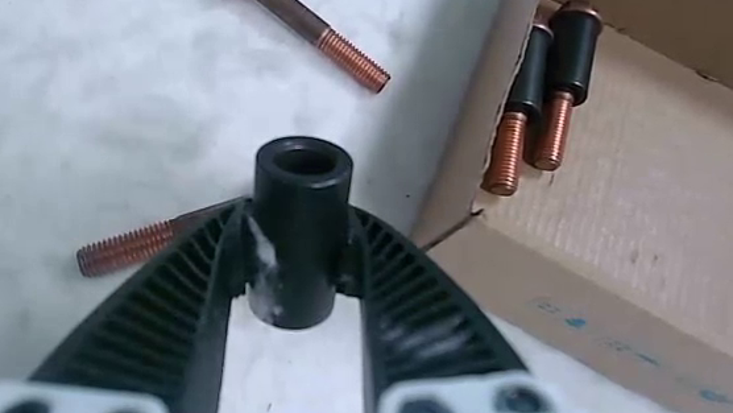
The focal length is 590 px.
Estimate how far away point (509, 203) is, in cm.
21.4
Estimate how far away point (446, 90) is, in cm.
23.0
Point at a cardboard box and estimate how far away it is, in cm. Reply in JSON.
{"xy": [628, 214], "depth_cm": 22.3}
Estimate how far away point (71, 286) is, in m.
0.17
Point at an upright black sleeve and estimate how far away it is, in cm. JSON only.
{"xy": [301, 247], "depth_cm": 12.0}
